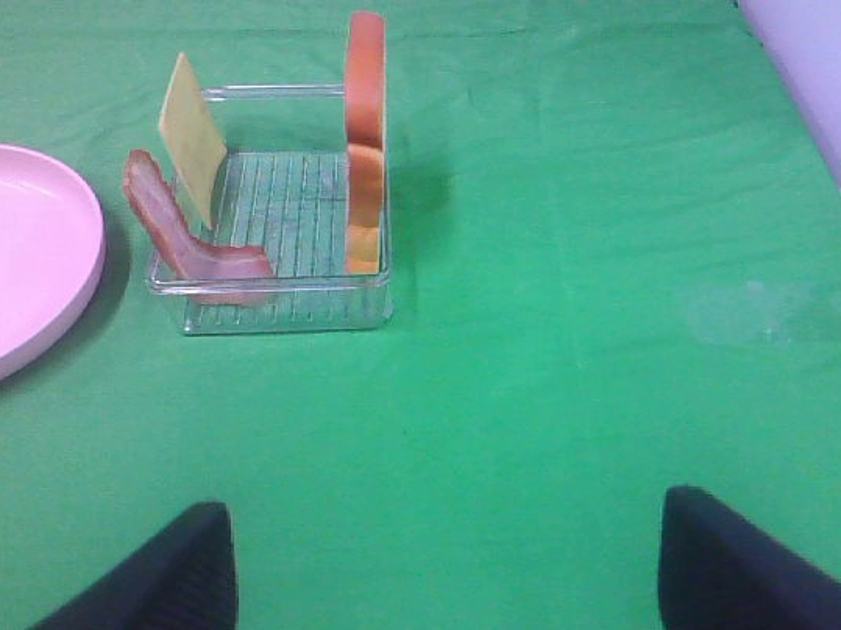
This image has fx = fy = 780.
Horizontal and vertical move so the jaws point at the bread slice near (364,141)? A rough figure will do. Translate 3 centimetres left and 3 centimetres up.
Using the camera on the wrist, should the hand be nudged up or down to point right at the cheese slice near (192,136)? Needs to go up.
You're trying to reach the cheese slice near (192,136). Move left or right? Left, judging by the image.
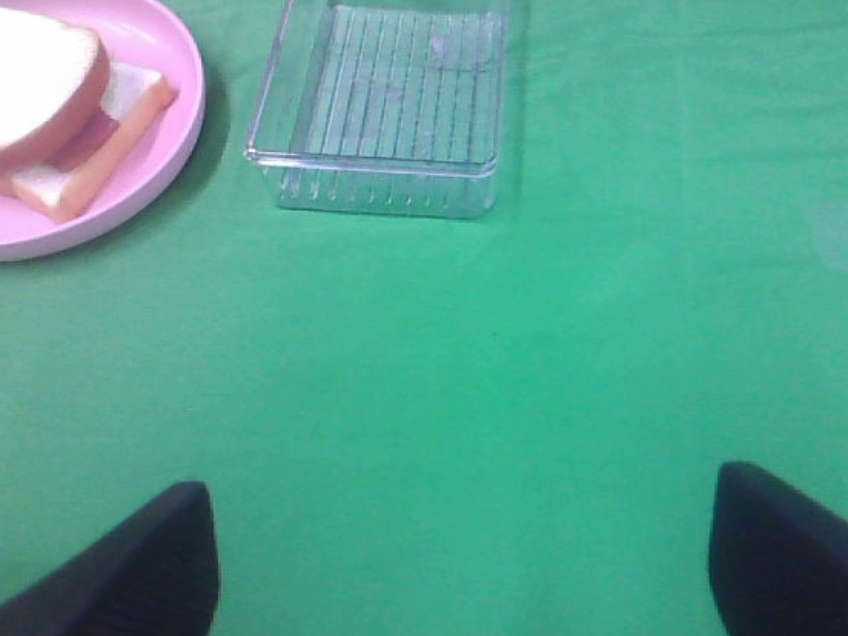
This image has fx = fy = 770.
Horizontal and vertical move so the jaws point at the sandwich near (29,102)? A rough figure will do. Translate 21 centimetres left and 4 centimetres up.
